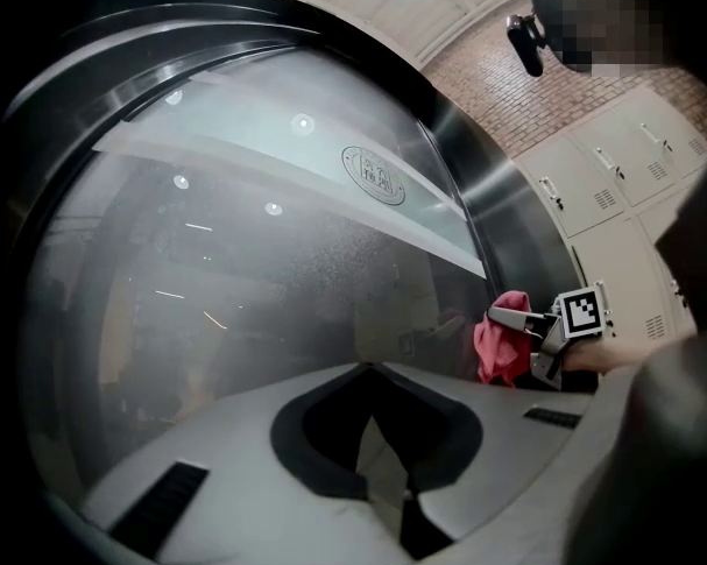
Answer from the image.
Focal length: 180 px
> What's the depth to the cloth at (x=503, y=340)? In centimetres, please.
Close to 23.5 centimetres.
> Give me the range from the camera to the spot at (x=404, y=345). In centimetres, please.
The spot at (x=404, y=345) sits about 17.6 centimetres away.
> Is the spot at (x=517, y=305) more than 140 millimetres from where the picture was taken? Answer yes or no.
Yes
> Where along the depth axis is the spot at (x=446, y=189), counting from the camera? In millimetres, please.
About 446 millimetres.
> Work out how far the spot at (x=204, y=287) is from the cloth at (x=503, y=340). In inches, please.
Close to 15.5 inches.
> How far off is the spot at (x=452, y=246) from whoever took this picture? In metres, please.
Estimated at 0.323 metres.
